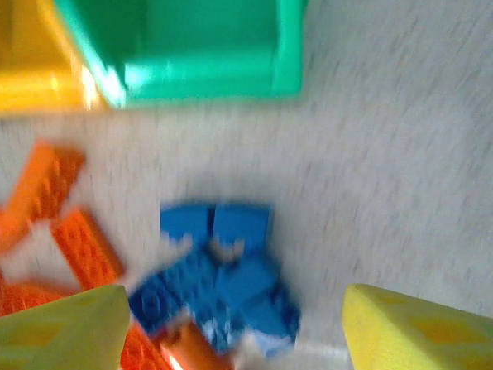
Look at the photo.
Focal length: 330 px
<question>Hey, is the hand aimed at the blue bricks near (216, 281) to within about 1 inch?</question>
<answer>No</answer>
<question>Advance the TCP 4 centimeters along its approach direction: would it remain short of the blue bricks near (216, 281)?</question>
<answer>Yes</answer>
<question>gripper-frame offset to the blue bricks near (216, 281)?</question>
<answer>Left: 1.0 centimeters, down: 7.3 centimeters and forward: 8.5 centimeters</answer>
